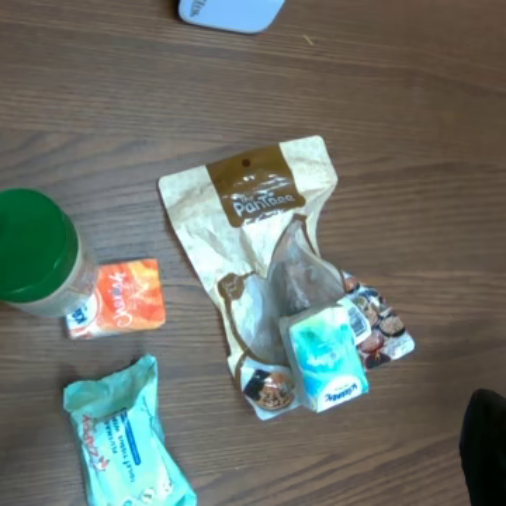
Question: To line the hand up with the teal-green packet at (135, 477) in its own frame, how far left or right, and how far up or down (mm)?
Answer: Move 48 mm to the left and 223 mm down.

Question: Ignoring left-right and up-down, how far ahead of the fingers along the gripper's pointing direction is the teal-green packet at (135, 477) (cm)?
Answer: Estimated 15.8 cm.

